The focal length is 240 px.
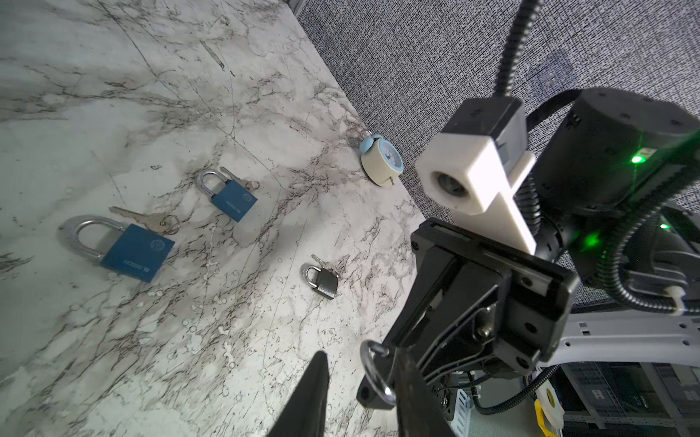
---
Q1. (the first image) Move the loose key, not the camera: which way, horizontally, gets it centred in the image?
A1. right

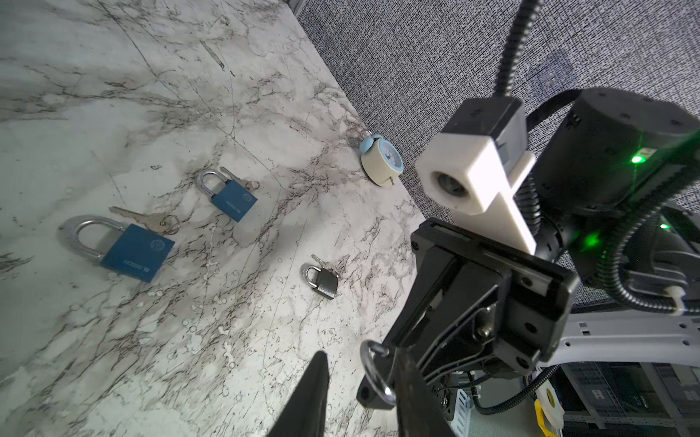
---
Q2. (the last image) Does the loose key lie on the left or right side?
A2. left

